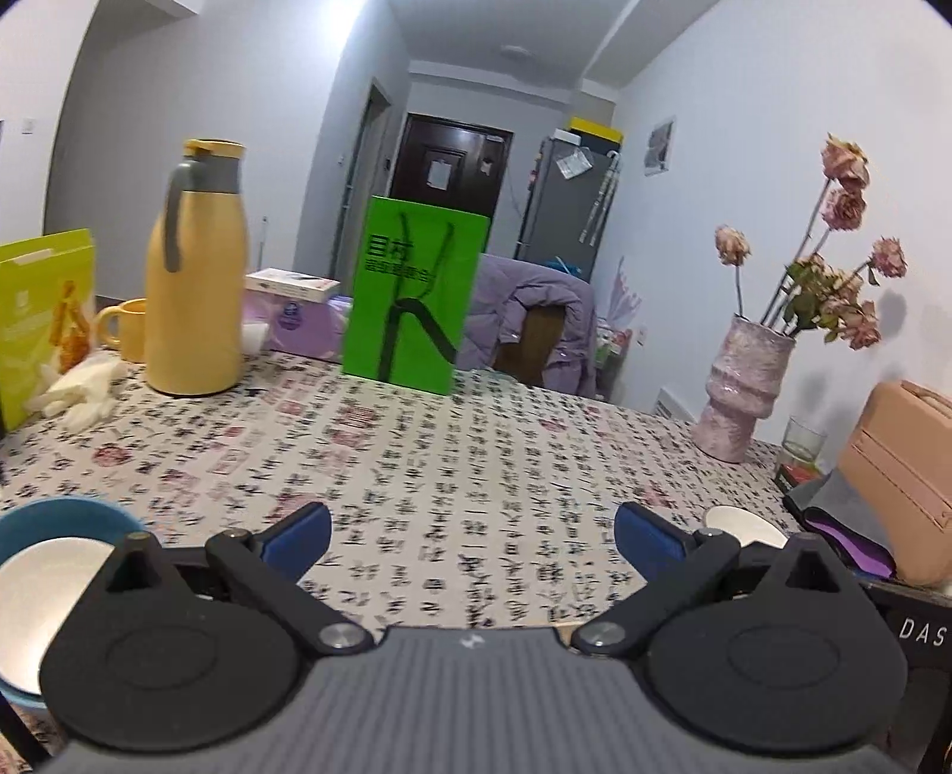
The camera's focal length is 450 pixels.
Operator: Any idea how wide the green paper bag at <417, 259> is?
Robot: 17.5 centimeters.
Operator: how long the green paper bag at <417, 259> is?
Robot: 27.2 centimeters.
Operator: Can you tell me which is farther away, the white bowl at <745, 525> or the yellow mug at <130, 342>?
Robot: The yellow mug.
